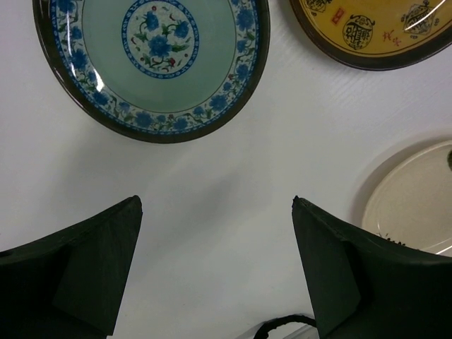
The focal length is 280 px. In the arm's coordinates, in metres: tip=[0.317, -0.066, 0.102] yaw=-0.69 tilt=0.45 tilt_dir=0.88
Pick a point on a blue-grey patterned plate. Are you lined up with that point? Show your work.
Blue-grey patterned plate: at (162, 70)
Where the gripper would land: (220, 145)
Offset right in the picture ≈ -0.040 m
Offset up in the picture ≈ 0.061 m
Picture right, in the arm's axes = (cos(yaw), sin(yaw)) = (cos(-0.69), sin(-0.69)) = (0.771, -0.637)
Picture up, in the arm's axes = (-sin(yaw), cos(yaw)) = (0.637, 0.771)
Move = offset right × picture right + offset up × picture up = -0.040 × (0.771, -0.637) + 0.061 × (0.637, 0.771) = (0.008, 0.073) m
New position = tip + move = (0.317, -0.066) + (0.008, 0.073) = (0.325, 0.007) m
Distance to move = √(0.008² + 0.073²) = 0.073 m
Lined up (within 0.02 m)? 0.073 ≥ 0.02, so no
